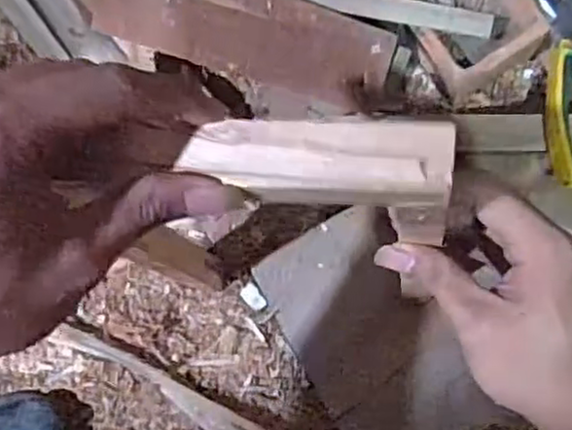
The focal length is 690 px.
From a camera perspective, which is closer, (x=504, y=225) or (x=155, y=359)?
(x=504, y=225)

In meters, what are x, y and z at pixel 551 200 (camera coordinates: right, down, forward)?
(0.207, -0.011, 0.522)

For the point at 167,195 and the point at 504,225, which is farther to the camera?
the point at 504,225

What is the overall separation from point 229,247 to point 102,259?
282 millimetres

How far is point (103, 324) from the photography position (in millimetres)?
528

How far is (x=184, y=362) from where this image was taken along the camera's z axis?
52.8 cm

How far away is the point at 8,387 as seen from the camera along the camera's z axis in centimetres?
53.4

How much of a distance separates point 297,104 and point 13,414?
309mm

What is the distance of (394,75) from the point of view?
530 mm

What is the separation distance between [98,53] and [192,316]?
212mm

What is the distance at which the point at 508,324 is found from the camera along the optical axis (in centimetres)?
31.4

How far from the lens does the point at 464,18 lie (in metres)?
0.53

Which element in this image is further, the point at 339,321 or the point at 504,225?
the point at 339,321

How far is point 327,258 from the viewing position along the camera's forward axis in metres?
0.52

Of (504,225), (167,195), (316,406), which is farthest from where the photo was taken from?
(316,406)

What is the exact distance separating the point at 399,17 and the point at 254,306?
241 millimetres

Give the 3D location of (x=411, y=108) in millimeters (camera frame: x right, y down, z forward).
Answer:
(98, -81, 538)

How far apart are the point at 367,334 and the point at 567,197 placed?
189 millimetres

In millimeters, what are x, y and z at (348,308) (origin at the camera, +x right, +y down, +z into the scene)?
(48, 72, 516)

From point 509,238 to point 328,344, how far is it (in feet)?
0.77

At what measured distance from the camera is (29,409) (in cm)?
51.5

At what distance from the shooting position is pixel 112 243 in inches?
9.93

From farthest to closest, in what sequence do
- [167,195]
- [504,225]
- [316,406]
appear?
[316,406], [504,225], [167,195]
